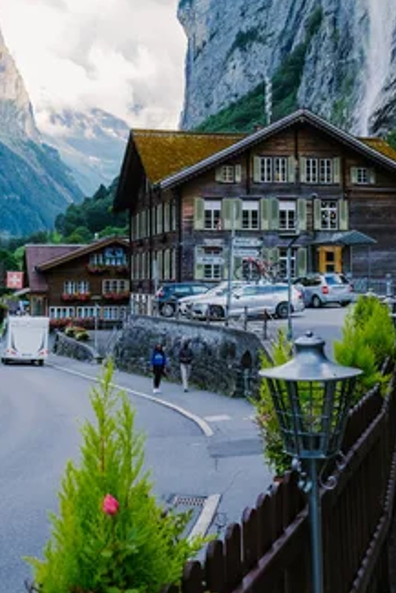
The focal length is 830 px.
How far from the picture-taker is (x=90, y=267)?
6346 cm

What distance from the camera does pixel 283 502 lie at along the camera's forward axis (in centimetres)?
356

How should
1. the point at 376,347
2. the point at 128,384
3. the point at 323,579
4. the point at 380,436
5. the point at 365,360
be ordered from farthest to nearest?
the point at 128,384 > the point at 376,347 > the point at 365,360 > the point at 380,436 > the point at 323,579

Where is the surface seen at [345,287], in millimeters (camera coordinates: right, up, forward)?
(6893, 456, 38721)

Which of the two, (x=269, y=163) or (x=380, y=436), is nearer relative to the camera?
(x=380, y=436)

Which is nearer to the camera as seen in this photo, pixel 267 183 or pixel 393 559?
pixel 393 559

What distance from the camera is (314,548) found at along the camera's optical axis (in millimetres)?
3481

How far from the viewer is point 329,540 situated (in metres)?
4.12

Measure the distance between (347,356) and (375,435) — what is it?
63.5 inches

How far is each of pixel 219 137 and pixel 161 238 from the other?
267 inches

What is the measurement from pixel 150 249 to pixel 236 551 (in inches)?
1854

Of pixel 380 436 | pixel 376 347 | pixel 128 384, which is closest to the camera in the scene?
pixel 380 436

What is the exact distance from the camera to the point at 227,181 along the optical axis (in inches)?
1698

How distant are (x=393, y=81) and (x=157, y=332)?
47.0 metres

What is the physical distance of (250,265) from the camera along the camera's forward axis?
4275 cm

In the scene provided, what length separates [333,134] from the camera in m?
43.7

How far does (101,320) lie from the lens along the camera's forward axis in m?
64.4

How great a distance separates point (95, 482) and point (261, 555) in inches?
33.7

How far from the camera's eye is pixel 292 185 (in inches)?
1727

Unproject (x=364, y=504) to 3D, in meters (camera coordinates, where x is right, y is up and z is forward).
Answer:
(1.03, -1.28, 5.29)

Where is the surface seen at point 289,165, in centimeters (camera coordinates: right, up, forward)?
(489, 704, 4384)

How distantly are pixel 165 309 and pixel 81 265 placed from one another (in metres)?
24.4

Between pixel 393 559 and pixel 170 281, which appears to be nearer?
pixel 393 559
